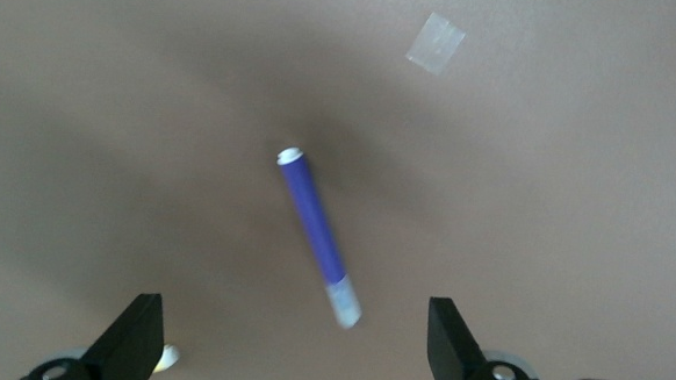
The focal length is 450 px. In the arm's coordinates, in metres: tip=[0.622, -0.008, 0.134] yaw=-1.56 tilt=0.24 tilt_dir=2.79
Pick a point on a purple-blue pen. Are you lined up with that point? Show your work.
Purple-blue pen: pixel (292, 160)
Spot straight below the gripper: (326, 168)
Gap right in the picture ≈ -0.022 m
Gap up in the picture ≈ 0.007 m
Picture right, in the arm's axes = (cos(yaw), sin(yaw)) = (cos(-1.56), sin(-1.56)) = (0.011, -1.000)
Picture up, in the arm's axes = (-sin(yaw), cos(yaw)) = (1.000, 0.011)
Move = gap right × picture right + gap up × picture up = -0.022 × (0.011, -1.000) + 0.007 × (1.000, 0.011) = (0.007, 0.022) m
Goal = tip + move = (0.622, -0.008) + (0.007, 0.022) = (0.629, 0.014) m
Length of the move = √(0.007² + 0.022²) = 0.023 m
Lined up (within 0.02 m)? 0.023 ≥ 0.02, so no
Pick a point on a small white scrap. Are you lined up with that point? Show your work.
Small white scrap: pixel (439, 38)
Spot straight below the gripper: (326, 168)
Gap right in the picture ≈ 0.068 m
Gap up in the picture ≈ 0.081 m
Picture right, in the arm's axes = (cos(yaw), sin(yaw)) = (cos(-1.56), sin(-1.56)) = (0.011, -1.000)
Picture up, in the arm's axes = (-sin(yaw), cos(yaw)) = (1.000, 0.011)
Move = gap right × picture right + gap up × picture up = 0.068 × (0.011, -1.000) + 0.081 × (1.000, 0.011) = (0.082, -0.067) m
Goal = tip + move = (0.622, -0.008) + (0.082, -0.067) = (0.704, -0.075) m
Length of the move = √(0.082² + (-0.067)²) = 0.106 m
Lined up (within 0.02 m)? 0.106 ≥ 0.02, so no
